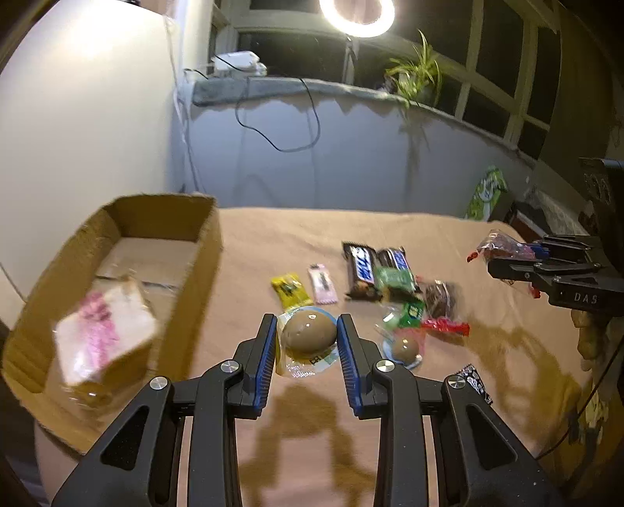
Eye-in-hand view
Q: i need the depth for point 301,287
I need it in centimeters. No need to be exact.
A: 23
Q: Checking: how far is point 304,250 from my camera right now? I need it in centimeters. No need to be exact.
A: 28
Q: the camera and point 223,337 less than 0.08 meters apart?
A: No
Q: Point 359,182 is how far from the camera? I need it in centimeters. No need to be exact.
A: 77
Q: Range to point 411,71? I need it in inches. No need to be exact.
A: 22
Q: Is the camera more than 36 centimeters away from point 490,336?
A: No
